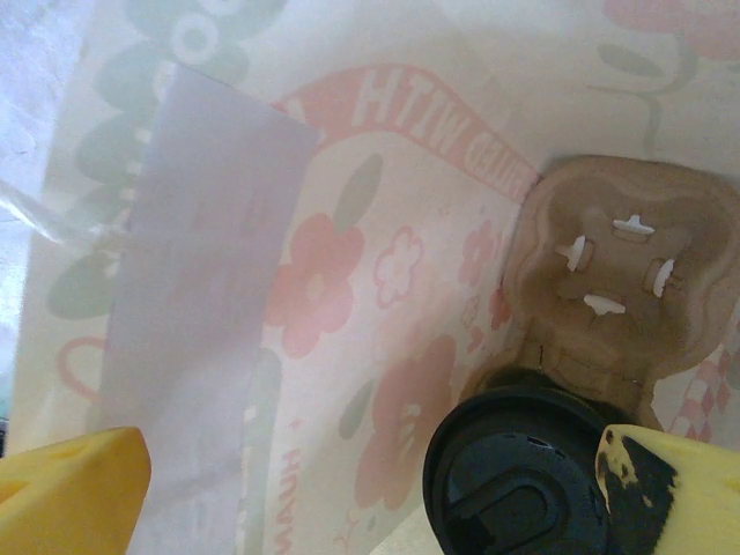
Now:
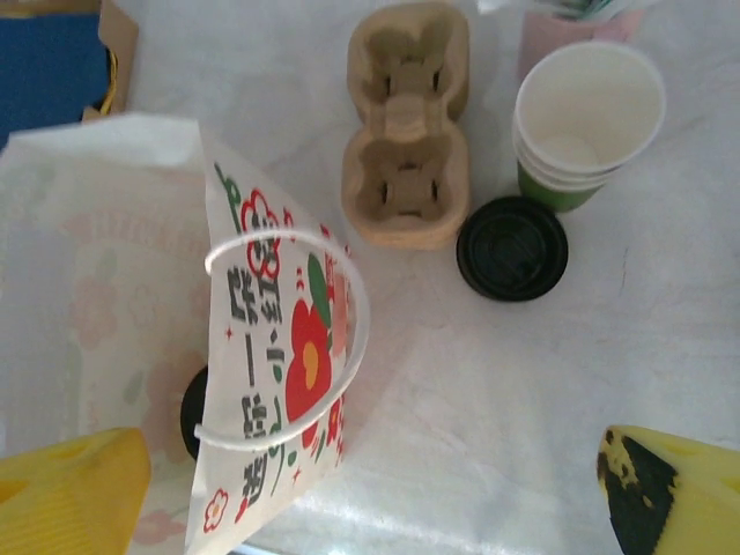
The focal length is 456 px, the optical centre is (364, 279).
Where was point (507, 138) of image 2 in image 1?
out of view
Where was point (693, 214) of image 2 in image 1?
out of view
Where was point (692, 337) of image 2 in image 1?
out of view
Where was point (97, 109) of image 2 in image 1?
out of view
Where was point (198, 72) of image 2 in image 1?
out of view
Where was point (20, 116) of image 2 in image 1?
out of view
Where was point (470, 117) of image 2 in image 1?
out of view
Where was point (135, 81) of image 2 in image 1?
out of view
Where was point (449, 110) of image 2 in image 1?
out of view
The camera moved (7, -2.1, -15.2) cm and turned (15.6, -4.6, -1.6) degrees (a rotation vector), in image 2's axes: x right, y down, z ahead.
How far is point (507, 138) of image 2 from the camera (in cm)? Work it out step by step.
In image 1: out of view, so can't triangulate
Estimated depth ~ 44.1 cm
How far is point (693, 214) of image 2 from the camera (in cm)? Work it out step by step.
In image 1: out of view, so can't triangulate
Estimated depth ~ 39.1 cm
